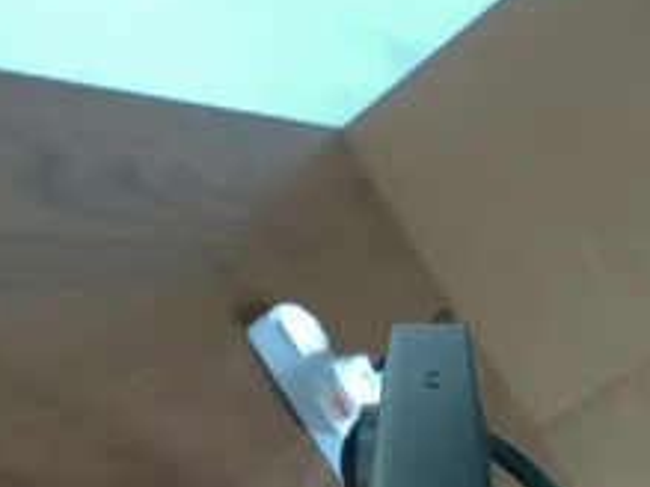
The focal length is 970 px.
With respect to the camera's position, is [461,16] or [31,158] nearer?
[31,158]

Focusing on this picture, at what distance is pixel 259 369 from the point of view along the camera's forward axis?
696 millimetres

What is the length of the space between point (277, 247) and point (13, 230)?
293 millimetres

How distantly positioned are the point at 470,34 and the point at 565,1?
0.110 m

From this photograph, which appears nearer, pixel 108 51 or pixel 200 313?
pixel 200 313

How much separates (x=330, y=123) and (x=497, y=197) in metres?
0.209

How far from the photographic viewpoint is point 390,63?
1069 millimetres

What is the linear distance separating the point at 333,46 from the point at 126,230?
1.170 feet

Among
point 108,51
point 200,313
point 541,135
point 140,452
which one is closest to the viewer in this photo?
point 140,452

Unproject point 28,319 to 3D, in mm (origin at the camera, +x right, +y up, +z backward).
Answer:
(-158, -42, -540)

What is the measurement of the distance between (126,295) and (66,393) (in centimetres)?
11.0

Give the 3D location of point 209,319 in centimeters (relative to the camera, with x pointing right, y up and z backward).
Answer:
(-7.9, -5.4, -68.4)

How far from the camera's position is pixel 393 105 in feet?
3.715

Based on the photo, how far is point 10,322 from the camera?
0.528 metres

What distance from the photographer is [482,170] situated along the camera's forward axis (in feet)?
3.559

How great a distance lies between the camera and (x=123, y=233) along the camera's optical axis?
66.7 cm

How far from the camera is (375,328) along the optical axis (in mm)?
905

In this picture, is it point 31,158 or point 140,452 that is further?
point 31,158

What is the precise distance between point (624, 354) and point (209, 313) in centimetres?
53.2

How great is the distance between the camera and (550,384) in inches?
41.80

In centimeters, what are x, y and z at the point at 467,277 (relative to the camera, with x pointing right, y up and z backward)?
(16.4, -3.9, -109.9)

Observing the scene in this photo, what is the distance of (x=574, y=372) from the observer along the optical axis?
3.441 feet

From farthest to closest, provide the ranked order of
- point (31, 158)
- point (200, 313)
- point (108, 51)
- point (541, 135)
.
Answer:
point (541, 135)
point (108, 51)
point (200, 313)
point (31, 158)
